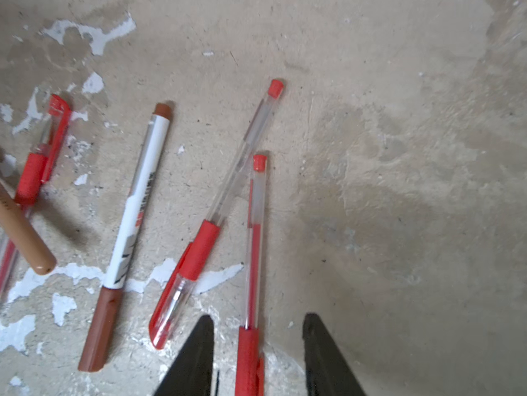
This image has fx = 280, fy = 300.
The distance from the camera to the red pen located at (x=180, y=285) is 6 inches.
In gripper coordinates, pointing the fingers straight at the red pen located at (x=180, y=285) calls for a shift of 2 inches to the left and 1 inch down.
